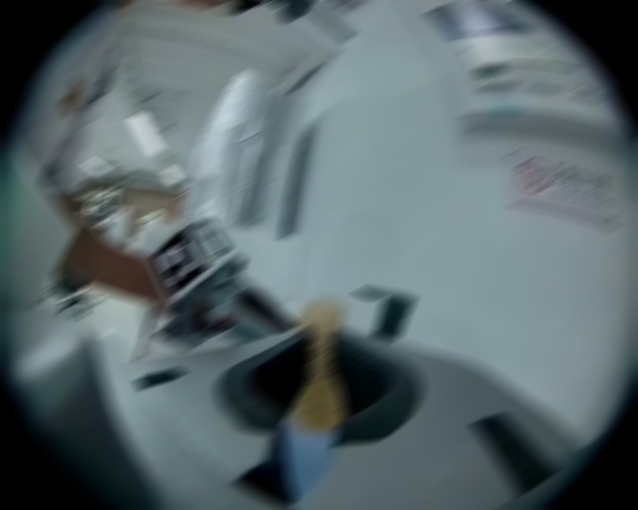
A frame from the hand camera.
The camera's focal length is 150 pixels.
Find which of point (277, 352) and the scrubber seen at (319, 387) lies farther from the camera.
The scrubber seen at (319, 387)

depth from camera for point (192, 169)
35.2 cm

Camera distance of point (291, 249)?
54.1 cm

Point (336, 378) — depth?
9.5 cm

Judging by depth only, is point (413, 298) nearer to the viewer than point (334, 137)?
Yes

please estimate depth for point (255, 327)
14.8 cm

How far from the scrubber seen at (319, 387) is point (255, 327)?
9.2 cm

